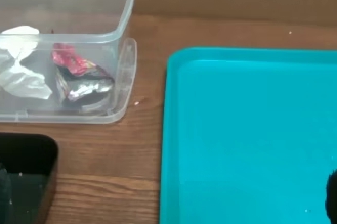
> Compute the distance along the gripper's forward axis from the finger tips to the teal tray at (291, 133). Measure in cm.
21.5
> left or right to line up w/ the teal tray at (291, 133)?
right
